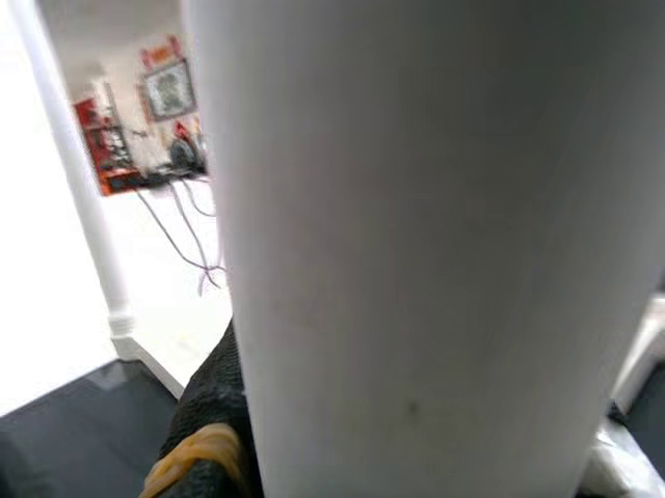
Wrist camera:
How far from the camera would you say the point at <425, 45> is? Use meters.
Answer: I'd say 0.041m.
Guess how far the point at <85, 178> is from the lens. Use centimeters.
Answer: The camera is 47.1cm from the point at <85, 178>.
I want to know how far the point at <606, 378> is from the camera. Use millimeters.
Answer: Close to 59mm.
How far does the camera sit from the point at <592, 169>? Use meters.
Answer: About 0.044m from the camera.
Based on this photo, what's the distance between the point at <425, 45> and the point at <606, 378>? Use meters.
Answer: Best guess: 0.051m.
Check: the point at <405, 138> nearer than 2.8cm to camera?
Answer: no
